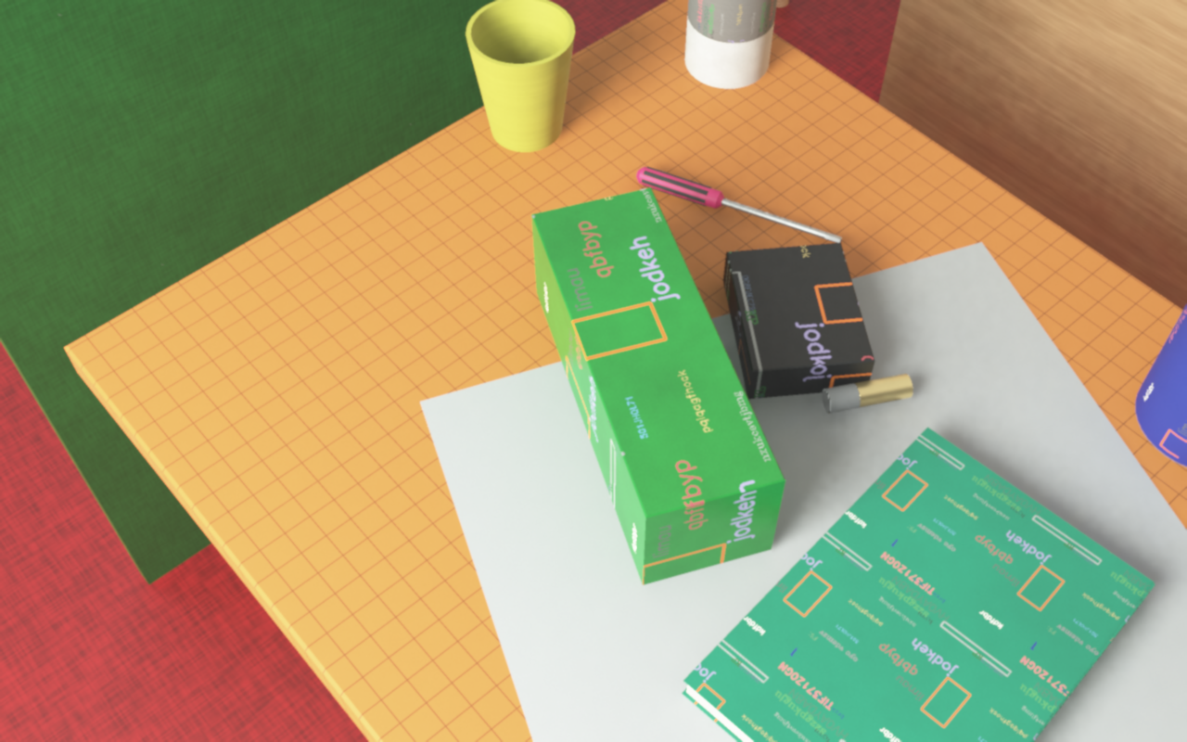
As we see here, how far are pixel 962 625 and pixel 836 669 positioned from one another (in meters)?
0.070

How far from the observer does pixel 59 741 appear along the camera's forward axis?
51.32 inches

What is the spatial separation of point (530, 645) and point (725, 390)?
16.4 cm

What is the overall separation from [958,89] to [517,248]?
0.609m

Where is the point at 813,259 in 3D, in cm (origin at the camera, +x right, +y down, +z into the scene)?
(13.2, -6.7, 78.9)

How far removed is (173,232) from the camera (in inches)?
43.95

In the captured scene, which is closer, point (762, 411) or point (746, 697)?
point (746, 697)

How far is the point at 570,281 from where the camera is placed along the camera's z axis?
723 millimetres

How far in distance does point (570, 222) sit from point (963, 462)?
256 mm

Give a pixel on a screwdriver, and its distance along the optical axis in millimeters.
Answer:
[714, 198], 844 millimeters

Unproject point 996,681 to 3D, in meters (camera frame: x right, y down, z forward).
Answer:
(0.197, 0.151, 0.641)

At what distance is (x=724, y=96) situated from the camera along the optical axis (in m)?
0.917

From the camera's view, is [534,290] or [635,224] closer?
[635,224]

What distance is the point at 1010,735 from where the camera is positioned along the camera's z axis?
0.624 m

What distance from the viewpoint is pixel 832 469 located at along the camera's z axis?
0.733 metres

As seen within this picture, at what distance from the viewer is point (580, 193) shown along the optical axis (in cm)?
86.3

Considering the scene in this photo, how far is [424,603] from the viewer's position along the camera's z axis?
27.03 inches

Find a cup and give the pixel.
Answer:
(528, 87)

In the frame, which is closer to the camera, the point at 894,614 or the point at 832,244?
the point at 894,614
